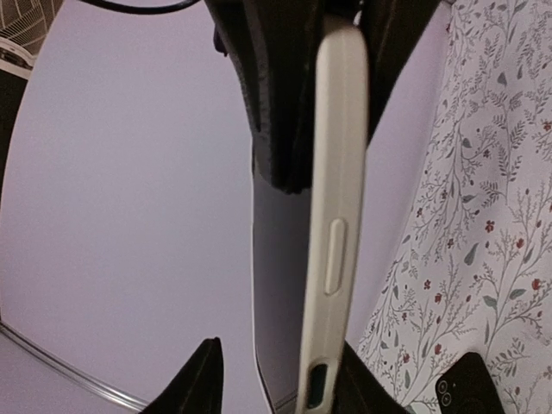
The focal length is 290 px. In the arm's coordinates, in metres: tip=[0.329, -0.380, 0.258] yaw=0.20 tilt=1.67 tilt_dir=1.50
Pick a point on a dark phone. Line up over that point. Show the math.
Dark phone: at (467, 392)
Going straight down, the gripper lands: right of the image
Gap right in the image ≈ -0.088 m
Gap up in the image ≈ 0.105 m
Image right, in the arm's axes = (cos(yaw), sin(yaw)) = (cos(0.20), sin(0.20)) = (0.980, 0.199)
Image up, in the arm's axes = (-sin(yaw), cos(yaw)) = (-0.199, 0.980)
Move = gap right × image right + gap up × image up = -0.088 × (0.980, 0.199) + 0.105 × (-0.199, 0.980) = (-0.107, 0.085) m
New position = tip + move = (0.329, -0.380) + (-0.107, 0.085) = (0.222, -0.295) m
Distance to move = √((-0.107)² + 0.085²) = 0.137 m
Lined up to begin with (within 0.02 m)? 0.137 ≥ 0.02, so no
